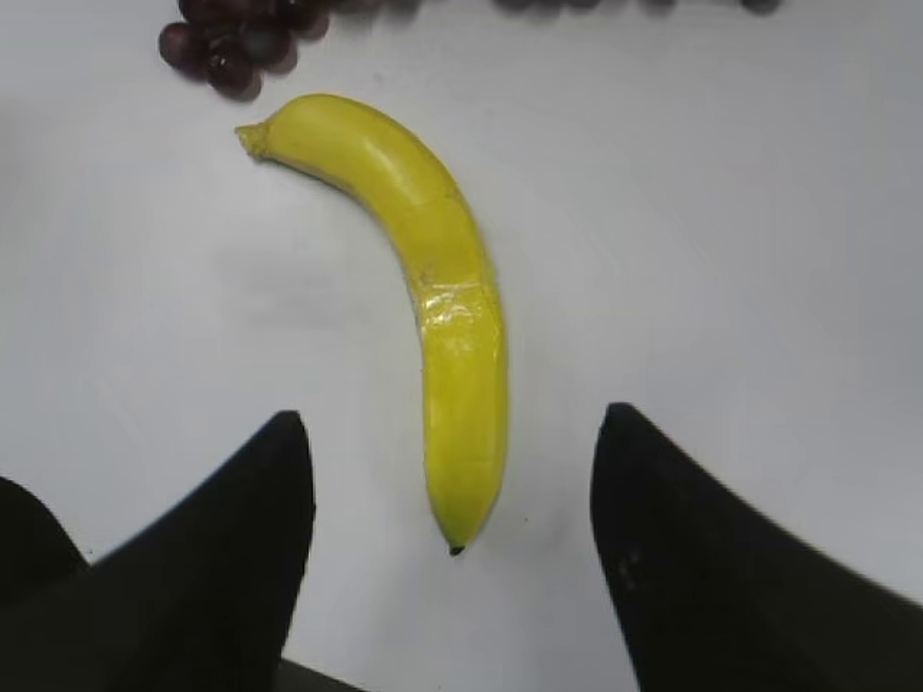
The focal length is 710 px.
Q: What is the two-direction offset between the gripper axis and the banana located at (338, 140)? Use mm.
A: 41 millimeters left and 25 millimeters up
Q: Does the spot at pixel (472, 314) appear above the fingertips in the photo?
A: yes
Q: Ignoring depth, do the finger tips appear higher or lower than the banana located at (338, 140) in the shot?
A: lower
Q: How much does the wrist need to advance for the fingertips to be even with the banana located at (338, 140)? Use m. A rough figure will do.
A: 0.17 meters
